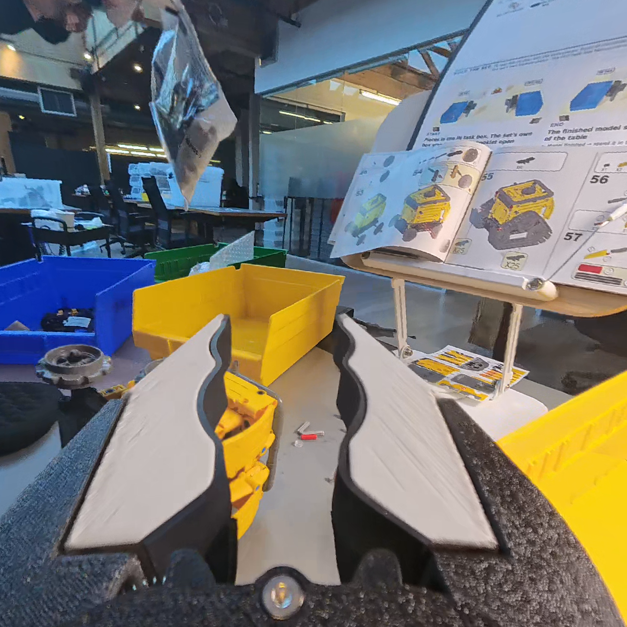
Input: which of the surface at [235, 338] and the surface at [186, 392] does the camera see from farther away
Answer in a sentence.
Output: The surface at [235, 338] is further away.
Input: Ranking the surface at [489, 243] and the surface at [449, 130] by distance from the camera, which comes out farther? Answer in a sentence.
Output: The surface at [449, 130] is the more distant one.
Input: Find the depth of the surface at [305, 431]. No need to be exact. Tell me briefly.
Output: Estimated at 0.38 m.
